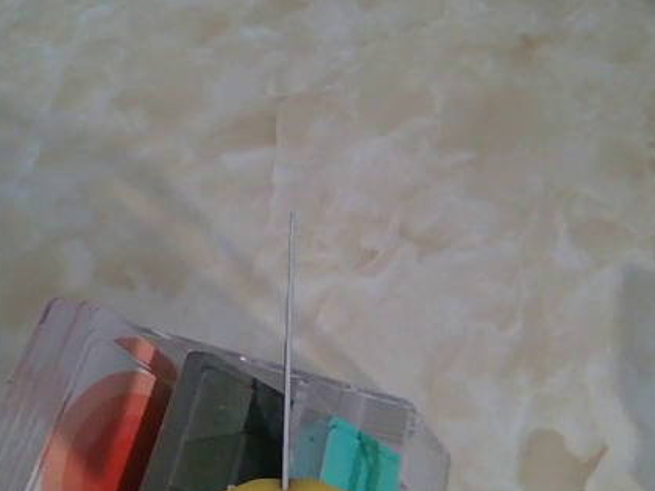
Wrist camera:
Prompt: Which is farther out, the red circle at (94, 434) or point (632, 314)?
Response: point (632, 314)

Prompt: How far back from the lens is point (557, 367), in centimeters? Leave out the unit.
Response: 23.3

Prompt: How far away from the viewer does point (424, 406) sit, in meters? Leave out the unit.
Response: 0.225

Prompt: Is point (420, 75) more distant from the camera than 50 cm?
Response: nope

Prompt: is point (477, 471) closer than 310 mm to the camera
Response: yep

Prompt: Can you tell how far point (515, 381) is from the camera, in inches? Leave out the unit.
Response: 9.1

